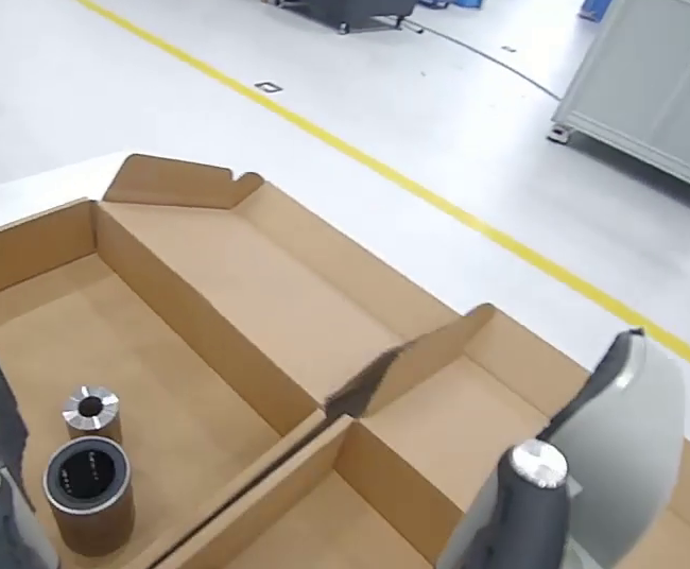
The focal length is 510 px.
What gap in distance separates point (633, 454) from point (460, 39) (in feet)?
13.455

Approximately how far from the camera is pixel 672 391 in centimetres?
9.0

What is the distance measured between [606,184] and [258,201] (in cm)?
218.1

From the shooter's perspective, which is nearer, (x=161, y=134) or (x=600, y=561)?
(x=600, y=561)

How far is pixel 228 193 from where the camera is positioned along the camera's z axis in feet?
2.042

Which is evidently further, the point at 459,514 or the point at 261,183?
the point at 261,183

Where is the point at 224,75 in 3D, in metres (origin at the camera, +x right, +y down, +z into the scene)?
(-0.574, -0.982, 2.390)

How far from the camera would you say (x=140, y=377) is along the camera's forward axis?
41.8 centimetres

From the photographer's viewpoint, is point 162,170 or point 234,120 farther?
point 234,120

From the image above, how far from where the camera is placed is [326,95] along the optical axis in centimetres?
246.4

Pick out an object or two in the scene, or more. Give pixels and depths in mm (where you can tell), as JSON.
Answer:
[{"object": "smaller silver cylinder", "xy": [92, 413], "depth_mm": 346}, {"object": "dark ring-shaped cylinder", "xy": [91, 498]}]

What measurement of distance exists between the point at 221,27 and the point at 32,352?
2.996 meters

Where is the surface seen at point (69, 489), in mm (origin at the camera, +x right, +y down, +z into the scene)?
(-170, 127, 288)

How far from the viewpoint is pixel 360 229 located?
1.676m

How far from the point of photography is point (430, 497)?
34.7 cm

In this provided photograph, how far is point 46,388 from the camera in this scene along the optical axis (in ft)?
1.275

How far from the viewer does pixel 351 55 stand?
2.979 meters

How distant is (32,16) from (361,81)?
5.716ft
